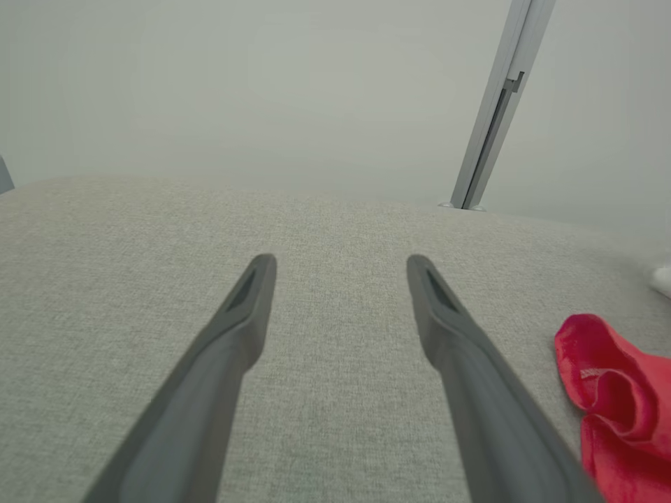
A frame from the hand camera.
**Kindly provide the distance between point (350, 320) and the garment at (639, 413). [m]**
approx. 0.156 metres

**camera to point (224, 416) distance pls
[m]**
approx. 0.068 metres

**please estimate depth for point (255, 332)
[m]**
approx. 0.083 metres

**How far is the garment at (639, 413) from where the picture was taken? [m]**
approx. 0.151 metres

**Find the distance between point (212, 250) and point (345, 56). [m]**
approx. 0.448 metres

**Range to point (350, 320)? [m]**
approx. 0.228 metres

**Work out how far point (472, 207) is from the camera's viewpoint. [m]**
approx. 0.707 metres

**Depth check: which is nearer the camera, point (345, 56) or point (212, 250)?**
point (212, 250)

